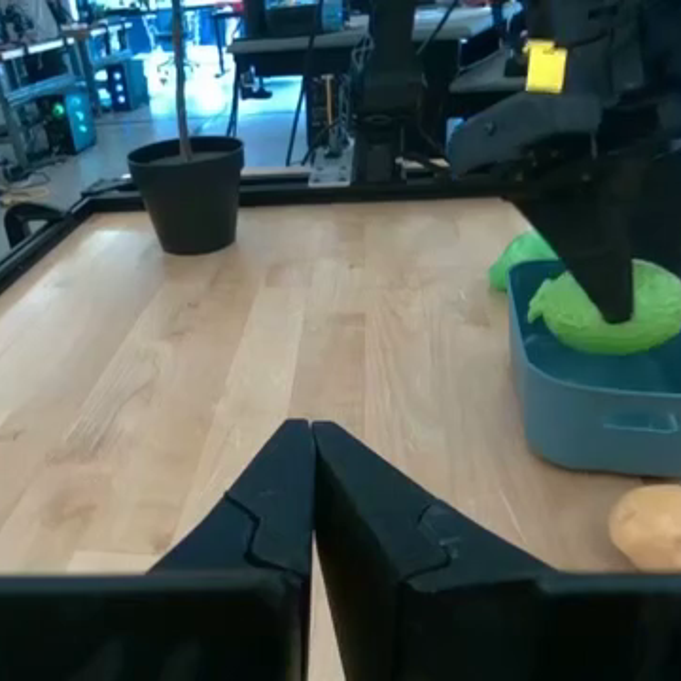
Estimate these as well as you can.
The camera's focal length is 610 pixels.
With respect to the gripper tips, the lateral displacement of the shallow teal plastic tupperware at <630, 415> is 165 mm right.
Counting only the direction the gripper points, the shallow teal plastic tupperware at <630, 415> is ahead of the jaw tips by 164 mm.
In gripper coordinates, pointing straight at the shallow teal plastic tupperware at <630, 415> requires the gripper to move down.
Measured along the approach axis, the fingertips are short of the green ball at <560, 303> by 203 mm.
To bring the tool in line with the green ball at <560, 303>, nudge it right.
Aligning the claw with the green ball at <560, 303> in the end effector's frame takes 142 mm right and 30 mm down.
